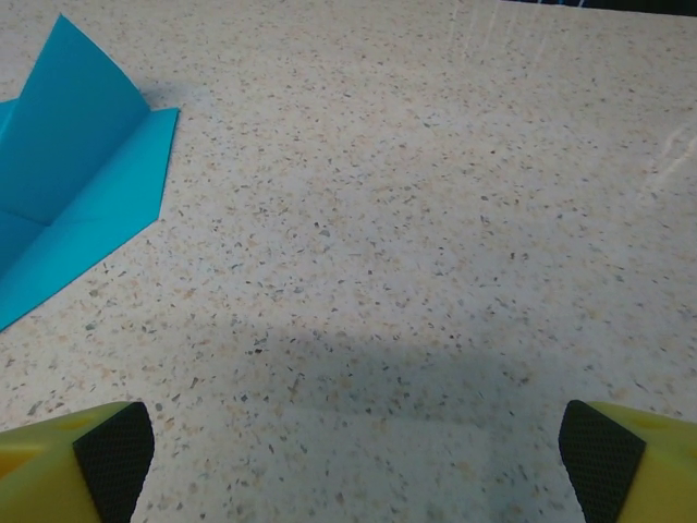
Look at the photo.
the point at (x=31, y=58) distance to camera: 297 mm
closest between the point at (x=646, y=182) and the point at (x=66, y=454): the point at (x=66, y=454)
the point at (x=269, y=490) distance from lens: 151 mm
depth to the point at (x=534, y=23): 353 mm
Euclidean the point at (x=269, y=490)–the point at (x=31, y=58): 333 mm
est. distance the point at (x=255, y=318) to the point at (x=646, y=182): 235 mm
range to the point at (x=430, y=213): 228 mm
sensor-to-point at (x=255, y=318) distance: 189 mm
